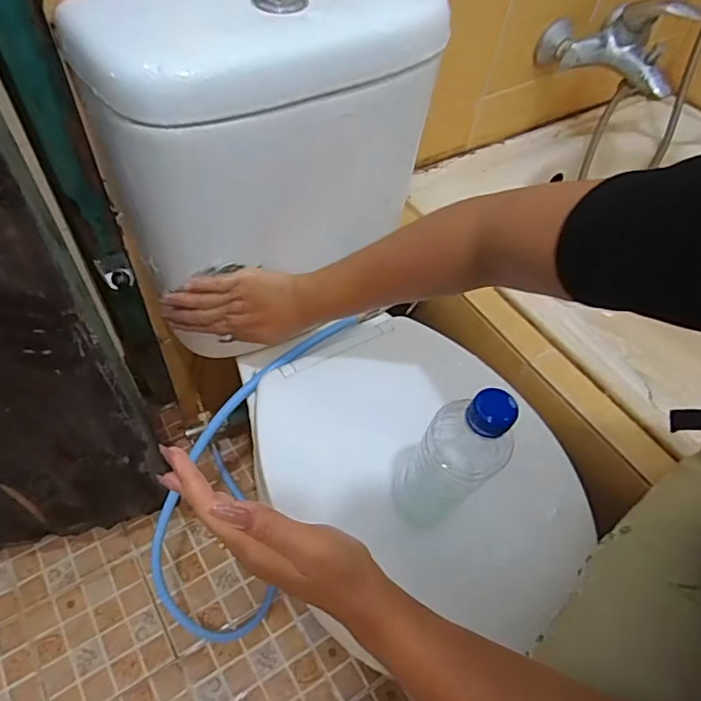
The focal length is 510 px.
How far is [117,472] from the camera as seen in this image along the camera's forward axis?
63.8 cm

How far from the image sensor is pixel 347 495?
0.553 m

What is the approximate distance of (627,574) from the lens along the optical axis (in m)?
0.392

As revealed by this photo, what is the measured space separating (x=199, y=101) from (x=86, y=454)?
0.421 m

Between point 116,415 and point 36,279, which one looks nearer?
point 36,279

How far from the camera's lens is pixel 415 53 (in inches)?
19.63

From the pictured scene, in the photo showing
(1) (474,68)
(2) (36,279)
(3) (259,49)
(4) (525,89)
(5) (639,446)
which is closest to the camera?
(2) (36,279)

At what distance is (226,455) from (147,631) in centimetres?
35.0

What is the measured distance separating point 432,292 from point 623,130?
0.786 meters

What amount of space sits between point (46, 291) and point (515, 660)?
1.394 feet

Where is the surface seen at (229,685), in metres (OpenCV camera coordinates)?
(-0.202, 0.557, 0.794)

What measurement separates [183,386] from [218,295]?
0.402m

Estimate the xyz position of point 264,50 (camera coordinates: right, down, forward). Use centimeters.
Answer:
(-7.3, -24.5, 42.7)

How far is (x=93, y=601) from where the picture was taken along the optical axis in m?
0.836

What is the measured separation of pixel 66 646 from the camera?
0.794 m

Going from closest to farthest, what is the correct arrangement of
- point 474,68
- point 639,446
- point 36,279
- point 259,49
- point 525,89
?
point 36,279 < point 259,49 < point 639,446 < point 474,68 < point 525,89

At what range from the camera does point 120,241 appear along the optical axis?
2.096ft

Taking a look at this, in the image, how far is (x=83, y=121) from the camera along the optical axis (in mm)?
516

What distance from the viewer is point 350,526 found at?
53.4 cm

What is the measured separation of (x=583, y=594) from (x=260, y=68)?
489 millimetres

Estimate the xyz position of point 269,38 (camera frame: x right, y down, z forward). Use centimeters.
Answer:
(-7.0, -25.7, 43.2)

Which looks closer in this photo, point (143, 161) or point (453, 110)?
point (143, 161)

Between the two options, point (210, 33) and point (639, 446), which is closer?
point (210, 33)
